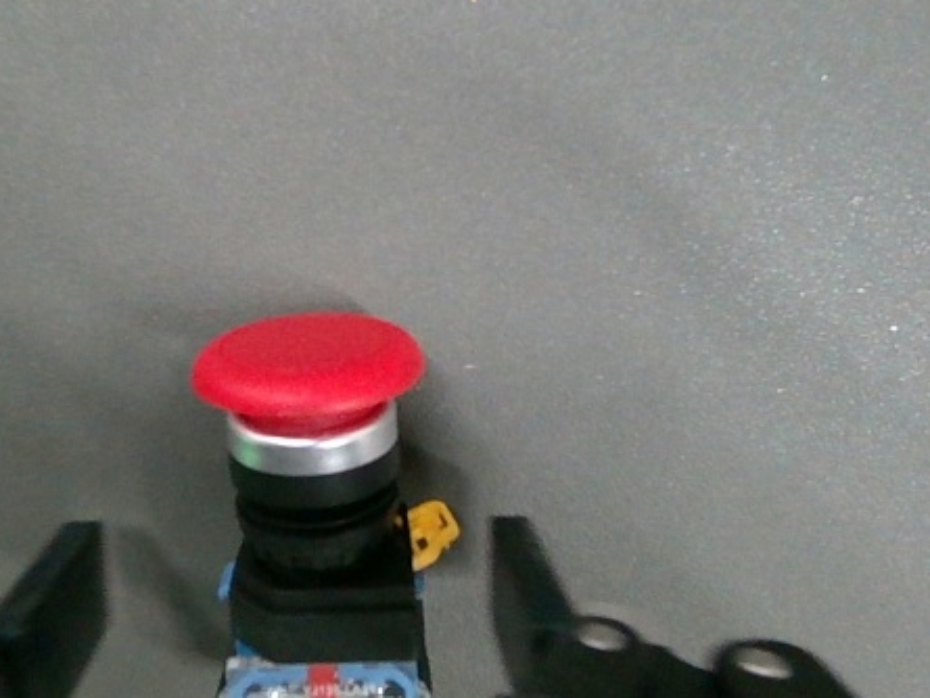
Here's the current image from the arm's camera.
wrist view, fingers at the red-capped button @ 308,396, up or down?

Up

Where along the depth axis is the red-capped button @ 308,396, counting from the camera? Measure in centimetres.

12.7 cm

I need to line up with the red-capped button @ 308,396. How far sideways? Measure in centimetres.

Right by 0.4 cm

